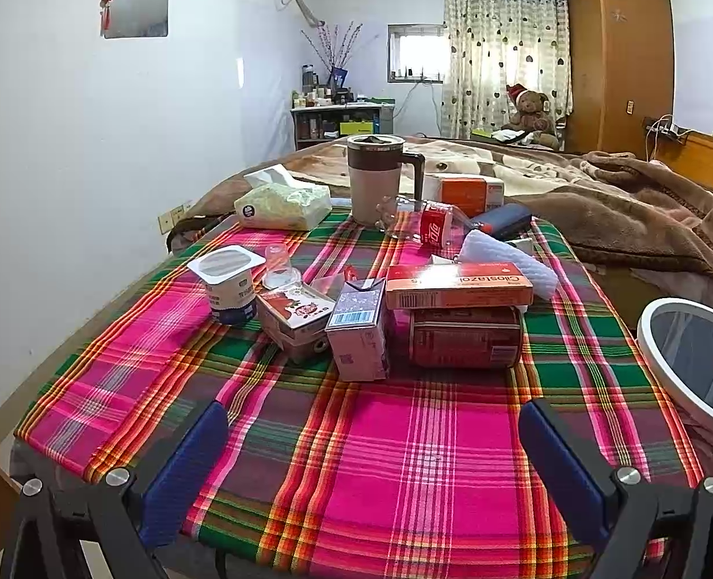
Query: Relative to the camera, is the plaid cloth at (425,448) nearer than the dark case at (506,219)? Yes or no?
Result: yes
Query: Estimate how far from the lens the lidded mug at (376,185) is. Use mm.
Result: 513 mm
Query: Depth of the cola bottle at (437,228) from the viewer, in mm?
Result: 443 mm
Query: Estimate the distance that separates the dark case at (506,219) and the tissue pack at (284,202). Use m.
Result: 0.338 m
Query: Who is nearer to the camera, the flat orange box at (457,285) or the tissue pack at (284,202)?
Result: the flat orange box
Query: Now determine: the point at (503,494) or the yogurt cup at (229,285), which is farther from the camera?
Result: the yogurt cup at (229,285)
